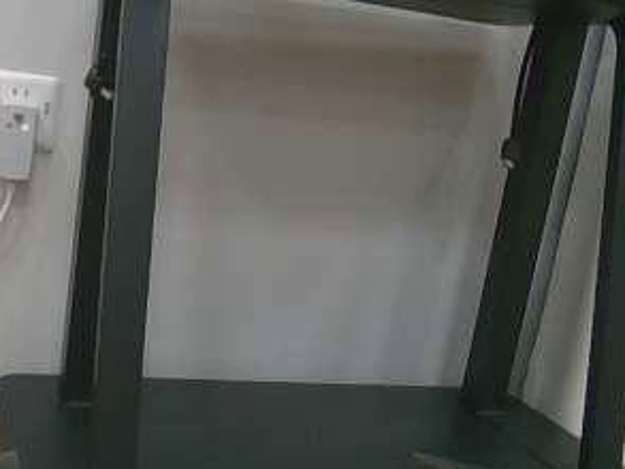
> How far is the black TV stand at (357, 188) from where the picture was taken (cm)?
111.9 centimetres
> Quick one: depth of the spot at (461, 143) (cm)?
115.9 centimetres
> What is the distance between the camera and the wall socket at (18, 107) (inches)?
36.0 inches
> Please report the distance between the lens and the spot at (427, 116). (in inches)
44.6 inches
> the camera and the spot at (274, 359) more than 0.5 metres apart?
yes
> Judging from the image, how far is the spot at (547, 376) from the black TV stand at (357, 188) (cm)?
35.3 centimetres
